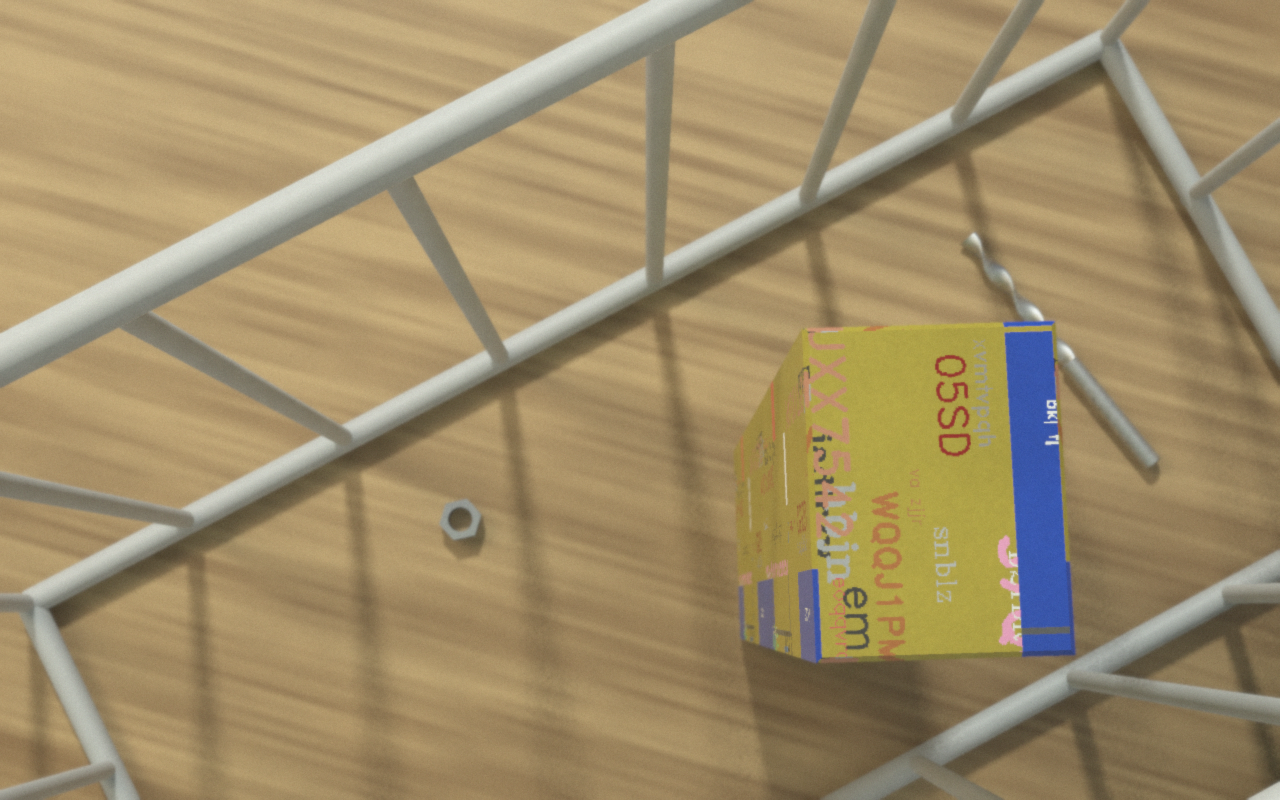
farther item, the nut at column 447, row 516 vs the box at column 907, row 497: The nut.
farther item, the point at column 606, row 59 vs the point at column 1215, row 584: The point at column 1215, row 584.
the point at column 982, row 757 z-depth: 436 mm.
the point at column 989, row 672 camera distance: 439 mm.
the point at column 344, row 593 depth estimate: 442 mm.
